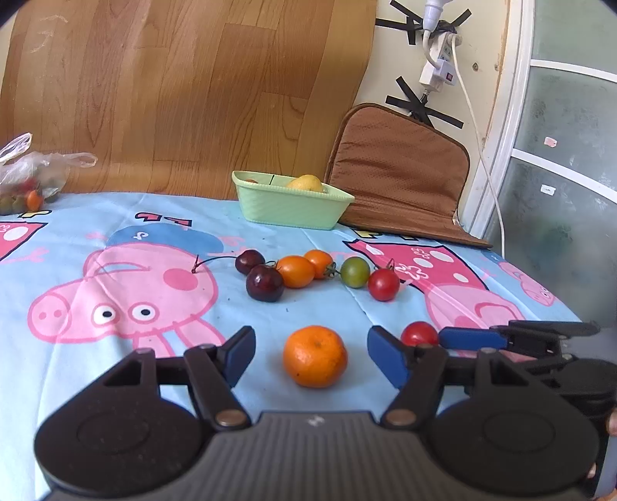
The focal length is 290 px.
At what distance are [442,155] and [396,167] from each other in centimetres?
13.7

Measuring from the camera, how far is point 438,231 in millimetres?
549

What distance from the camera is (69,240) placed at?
221 millimetres

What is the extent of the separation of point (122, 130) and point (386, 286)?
0.49 m

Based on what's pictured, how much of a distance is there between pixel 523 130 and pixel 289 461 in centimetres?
80.8

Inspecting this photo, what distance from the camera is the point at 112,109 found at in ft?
1.16

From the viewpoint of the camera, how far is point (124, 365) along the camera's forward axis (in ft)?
0.24

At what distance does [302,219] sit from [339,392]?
271mm

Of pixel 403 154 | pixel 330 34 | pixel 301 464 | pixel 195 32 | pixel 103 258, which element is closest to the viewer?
pixel 301 464

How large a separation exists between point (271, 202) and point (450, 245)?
1.103 ft

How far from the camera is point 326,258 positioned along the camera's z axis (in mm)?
268

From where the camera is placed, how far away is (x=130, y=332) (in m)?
0.15

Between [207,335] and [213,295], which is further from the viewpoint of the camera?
[213,295]

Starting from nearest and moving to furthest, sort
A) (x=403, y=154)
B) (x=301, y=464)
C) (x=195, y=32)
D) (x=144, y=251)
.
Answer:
(x=301, y=464) → (x=144, y=251) → (x=195, y=32) → (x=403, y=154)

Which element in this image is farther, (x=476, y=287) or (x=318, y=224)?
(x=318, y=224)

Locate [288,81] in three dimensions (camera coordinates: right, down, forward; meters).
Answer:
(-0.048, -0.317, 0.425)

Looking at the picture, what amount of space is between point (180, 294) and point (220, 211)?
0.21 m

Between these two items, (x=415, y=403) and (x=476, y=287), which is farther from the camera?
(x=476, y=287)

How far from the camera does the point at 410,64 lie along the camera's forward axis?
475mm

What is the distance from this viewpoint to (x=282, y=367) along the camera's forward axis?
0.17 m

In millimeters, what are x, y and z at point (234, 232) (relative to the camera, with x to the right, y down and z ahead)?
(-96, -38, 328)

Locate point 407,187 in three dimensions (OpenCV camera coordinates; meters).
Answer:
(0.203, -0.171, 0.601)

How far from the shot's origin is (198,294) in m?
0.21
